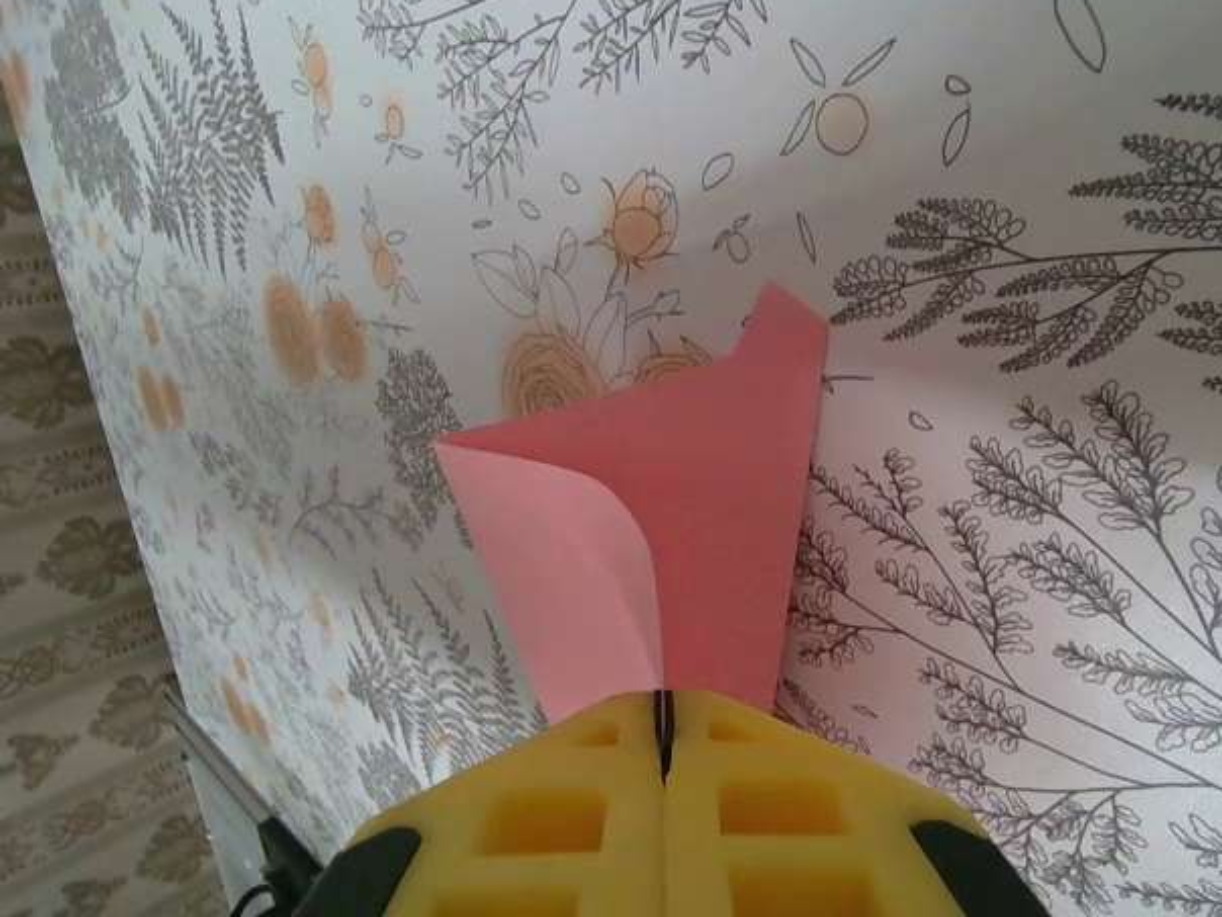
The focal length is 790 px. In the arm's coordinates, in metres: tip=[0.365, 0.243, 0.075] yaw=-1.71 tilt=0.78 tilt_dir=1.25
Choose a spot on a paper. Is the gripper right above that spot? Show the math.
Paper: pixel (632, 513)
Spot straight below the gripper: (910, 553)
Error right in the picture ≈ -0.025 m
Error up in the picture ≈ 0.015 m
Picture right, in the arm's axes = (cos(yaw), sin(yaw)) = (cos(-1.71), sin(-1.71)) = (-0.139, -0.990)
Picture up, in the arm's axes = (-sin(yaw), cos(yaw)) = (0.990, -0.139)
Move = error right × picture right + error up × picture up = -0.025 × (-0.139, -0.990) + 0.015 × (0.990, -0.139) = (0.018, 0.023) m
Goal = tip + move = (0.365, 0.243) + (0.018, 0.023) = (0.383, 0.266) m
Length of the move = √(0.018² + 0.023²) = 0.029 m
Lined up (within 0.02 m)? 0.029 ≥ 0.02, so no
